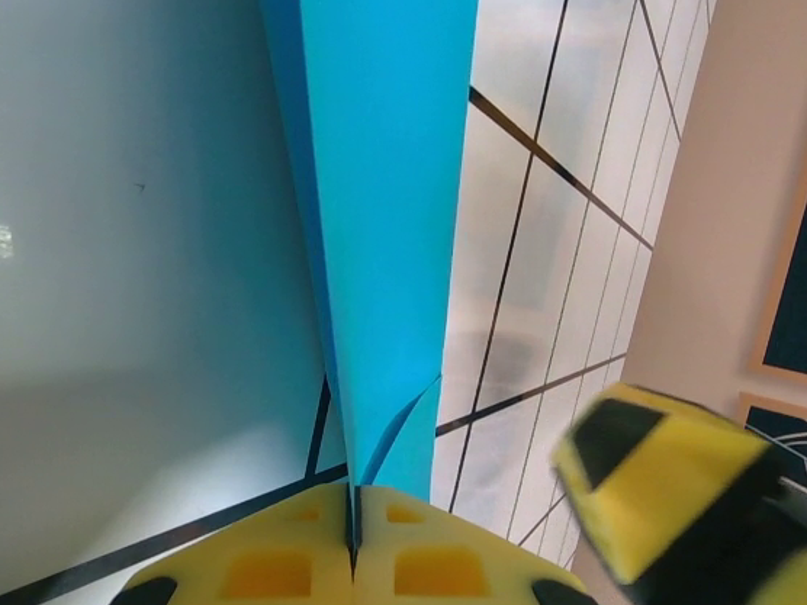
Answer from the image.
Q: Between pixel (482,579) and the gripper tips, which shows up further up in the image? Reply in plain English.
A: The gripper tips are further up in the image.
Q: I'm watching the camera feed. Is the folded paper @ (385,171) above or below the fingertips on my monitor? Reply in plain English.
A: The folded paper @ (385,171) appears above the fingertips in the image.
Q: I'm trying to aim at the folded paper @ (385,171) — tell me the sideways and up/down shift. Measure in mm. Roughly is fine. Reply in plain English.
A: The move is 6 mm to the right and 44 mm up.
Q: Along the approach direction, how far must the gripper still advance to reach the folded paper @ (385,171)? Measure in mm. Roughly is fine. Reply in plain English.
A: About 50 mm.
